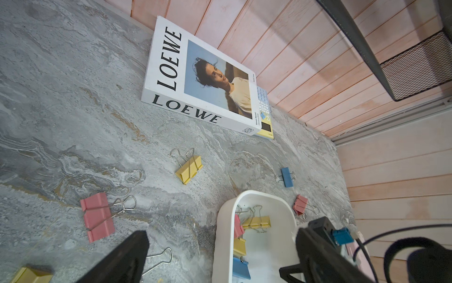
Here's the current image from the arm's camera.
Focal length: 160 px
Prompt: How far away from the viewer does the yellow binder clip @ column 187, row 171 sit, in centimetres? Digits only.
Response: 27.5

